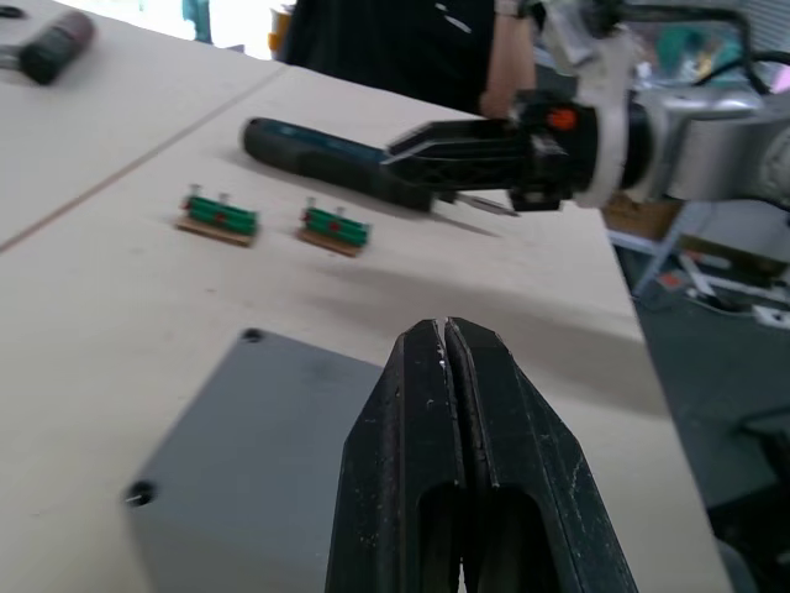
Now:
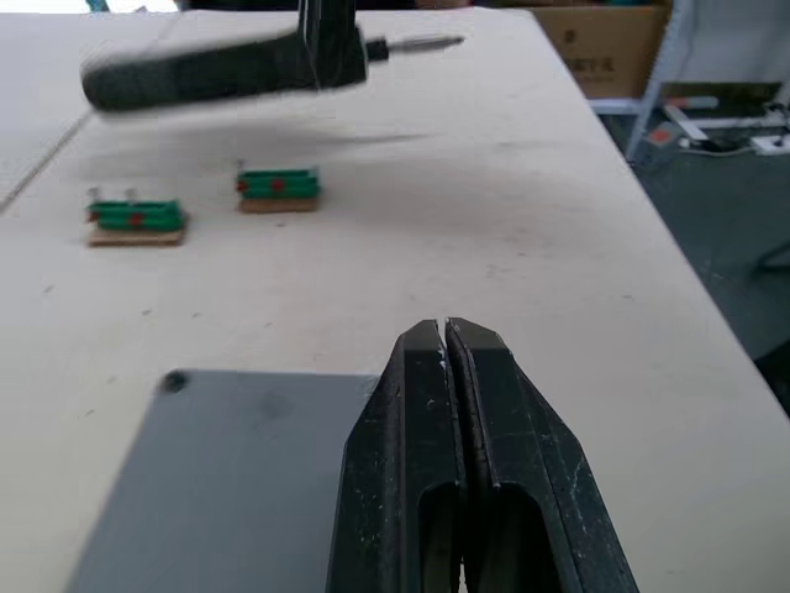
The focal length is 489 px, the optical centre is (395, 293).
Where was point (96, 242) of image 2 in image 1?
[181, 226]
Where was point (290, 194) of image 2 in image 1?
[346, 234]
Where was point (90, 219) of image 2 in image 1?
[184, 207]
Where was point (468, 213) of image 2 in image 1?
[484, 289]
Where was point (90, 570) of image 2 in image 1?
[179, 436]
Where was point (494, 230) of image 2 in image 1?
[502, 308]
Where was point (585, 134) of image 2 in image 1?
[596, 255]
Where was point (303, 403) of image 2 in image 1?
[342, 376]
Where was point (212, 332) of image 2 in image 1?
[261, 321]
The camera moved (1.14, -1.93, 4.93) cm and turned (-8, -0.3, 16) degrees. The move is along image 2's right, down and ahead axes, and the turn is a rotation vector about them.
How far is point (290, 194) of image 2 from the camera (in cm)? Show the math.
Match in image 1: (346, 234)
Lens distortion: small
Corrected for the turn = (346, 234) rotated by (8, 0.3, -16) degrees = (323, 180)
Parallax in x = 323 - 290 = 33 px
Pixels from centre = 323 - 395 = -72 px
Depth = (focal length * move right - pixels from centre * move ahead) / parallax = (489 * 1.14 - (-72) * 4.93) / 33 = (557.46 - (-354.96)) / 33 = 912.42 / 33 = 27.6 cm
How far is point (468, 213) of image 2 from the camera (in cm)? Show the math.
Match in image 1: (484, 289)
Lens distortion: small
Corrected for the turn = (484, 289) rotated by (8, 0.3, -16) degrees = (474, 196)
Parallax in y = 196 - 213 = -17 px
Pixels from centre = 196 - 293 = -97 px
Depth = (focal length * move down - pixels from centre * move ahead) / parallax = (489 * (-1.93) - (-97) * 4.93) / (-17) = (-943.77 - (-478.21)) / (-17) = -465.56 / (-17) = 27.4 cm
